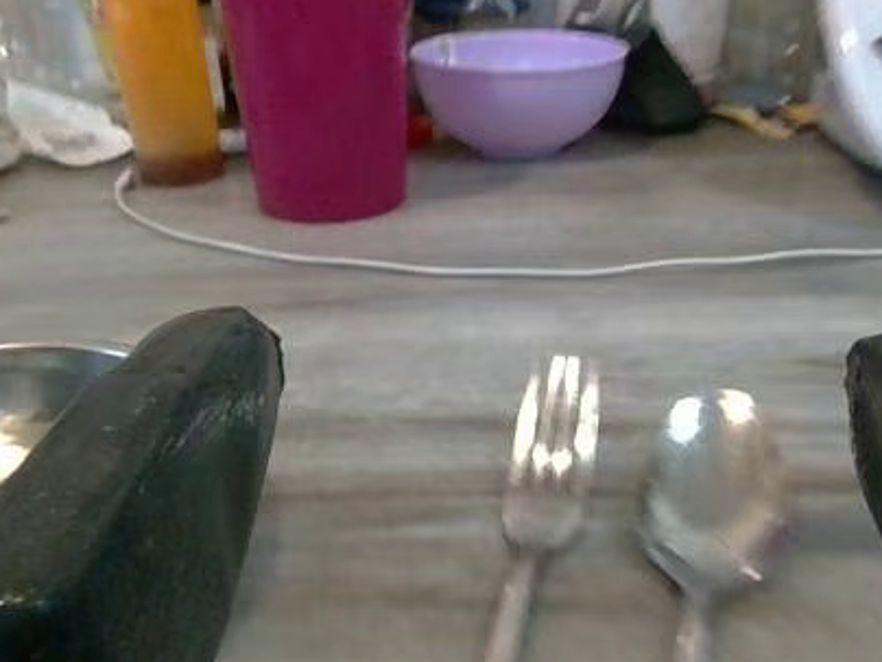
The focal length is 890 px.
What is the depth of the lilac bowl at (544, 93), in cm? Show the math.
Real size ~ 11.9 cm
Edge pixels: (422, 93), (614, 93)
Size in the image = 614 - 422 = 192 px
Depth = focal length * real size / size in the image = 890 * 11.9 / 192 = 55.2 cm
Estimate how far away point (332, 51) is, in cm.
43.4
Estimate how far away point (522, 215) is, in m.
0.48
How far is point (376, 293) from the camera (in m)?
0.40
